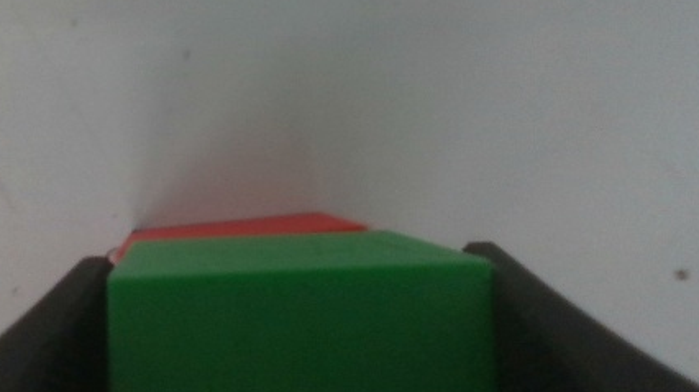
Does the green cube lie closer than 0.4 inches to the tips of the claw?
No.

